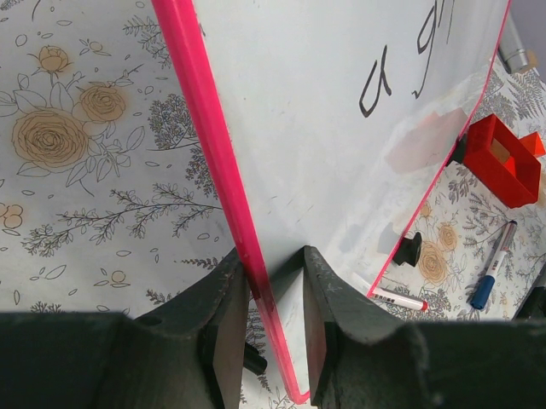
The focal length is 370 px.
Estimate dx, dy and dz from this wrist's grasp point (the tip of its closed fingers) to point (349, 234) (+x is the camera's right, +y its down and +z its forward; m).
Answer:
(0.038, -0.005, 0.037)

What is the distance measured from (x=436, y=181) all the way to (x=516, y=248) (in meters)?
0.162

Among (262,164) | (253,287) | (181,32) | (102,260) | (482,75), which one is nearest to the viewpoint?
(181,32)

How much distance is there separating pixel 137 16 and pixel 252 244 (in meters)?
0.245

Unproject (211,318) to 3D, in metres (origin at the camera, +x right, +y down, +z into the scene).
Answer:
(-0.013, 0.024, 0.076)

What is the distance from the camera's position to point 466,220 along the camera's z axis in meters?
0.394

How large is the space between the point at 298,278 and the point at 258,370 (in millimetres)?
117

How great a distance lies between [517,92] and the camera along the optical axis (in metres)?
0.556

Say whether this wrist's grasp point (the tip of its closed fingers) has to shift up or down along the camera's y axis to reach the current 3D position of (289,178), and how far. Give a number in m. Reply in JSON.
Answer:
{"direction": "up", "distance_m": 0.029}

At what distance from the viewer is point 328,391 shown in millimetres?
65

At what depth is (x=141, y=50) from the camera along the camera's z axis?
0.269m

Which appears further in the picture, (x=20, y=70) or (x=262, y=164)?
(x=20, y=70)

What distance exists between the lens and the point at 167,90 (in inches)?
10.61

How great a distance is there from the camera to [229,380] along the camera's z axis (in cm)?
8.9

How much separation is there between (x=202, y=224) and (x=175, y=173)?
4.0cm

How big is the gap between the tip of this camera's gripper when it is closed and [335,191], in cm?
3.6

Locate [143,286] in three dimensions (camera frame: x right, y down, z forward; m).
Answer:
(-0.078, 0.050, 0.221)

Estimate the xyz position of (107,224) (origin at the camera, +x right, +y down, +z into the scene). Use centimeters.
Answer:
(-10.0, 1.2, 22.2)

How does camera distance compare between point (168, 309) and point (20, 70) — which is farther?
point (20, 70)

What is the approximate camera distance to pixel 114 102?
0.248m

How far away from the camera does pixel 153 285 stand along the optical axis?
8.80 inches

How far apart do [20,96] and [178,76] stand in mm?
202

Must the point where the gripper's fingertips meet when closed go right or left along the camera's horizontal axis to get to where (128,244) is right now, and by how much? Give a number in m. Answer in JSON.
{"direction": "left", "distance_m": 0.089}

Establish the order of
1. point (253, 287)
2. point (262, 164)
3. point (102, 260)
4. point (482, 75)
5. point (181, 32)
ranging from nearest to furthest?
point (181, 32) → point (262, 164) → point (253, 287) → point (102, 260) → point (482, 75)

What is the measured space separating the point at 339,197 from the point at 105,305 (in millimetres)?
147

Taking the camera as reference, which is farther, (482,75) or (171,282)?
(482,75)

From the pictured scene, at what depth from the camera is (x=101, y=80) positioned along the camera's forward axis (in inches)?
9.78
